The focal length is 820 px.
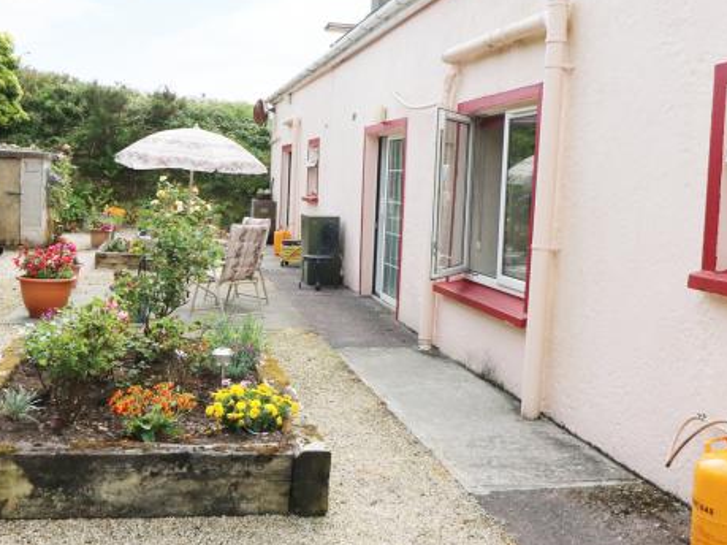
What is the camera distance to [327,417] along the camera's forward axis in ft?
17.5

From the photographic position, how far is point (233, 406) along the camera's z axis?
4172mm

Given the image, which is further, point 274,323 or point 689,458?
point 274,323

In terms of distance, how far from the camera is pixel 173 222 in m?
7.70

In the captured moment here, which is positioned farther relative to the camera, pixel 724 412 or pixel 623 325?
pixel 623 325

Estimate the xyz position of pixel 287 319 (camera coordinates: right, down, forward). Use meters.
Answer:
(-0.81, 0.50, 8.83)

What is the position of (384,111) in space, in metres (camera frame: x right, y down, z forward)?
(0.24, -1.87, 9.53)

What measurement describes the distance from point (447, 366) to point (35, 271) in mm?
4260

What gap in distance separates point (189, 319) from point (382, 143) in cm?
345

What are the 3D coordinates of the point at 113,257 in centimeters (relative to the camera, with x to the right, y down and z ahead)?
(-373, -23, 1235)

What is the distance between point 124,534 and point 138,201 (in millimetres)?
18586

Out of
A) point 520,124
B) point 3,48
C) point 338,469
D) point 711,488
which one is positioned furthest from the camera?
point 3,48

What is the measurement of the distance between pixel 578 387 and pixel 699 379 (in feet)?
3.93

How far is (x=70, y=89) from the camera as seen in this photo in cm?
2179

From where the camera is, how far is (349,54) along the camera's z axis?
11.4 metres

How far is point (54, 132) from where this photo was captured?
71.1 feet

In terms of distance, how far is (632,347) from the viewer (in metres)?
4.41

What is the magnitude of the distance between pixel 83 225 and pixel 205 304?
10.2 m

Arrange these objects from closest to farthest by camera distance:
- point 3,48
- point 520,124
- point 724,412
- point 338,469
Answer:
point 724,412
point 338,469
point 520,124
point 3,48

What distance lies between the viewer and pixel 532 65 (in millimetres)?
5666

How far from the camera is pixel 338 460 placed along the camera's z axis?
15.0ft

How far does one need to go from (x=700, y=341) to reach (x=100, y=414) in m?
3.03
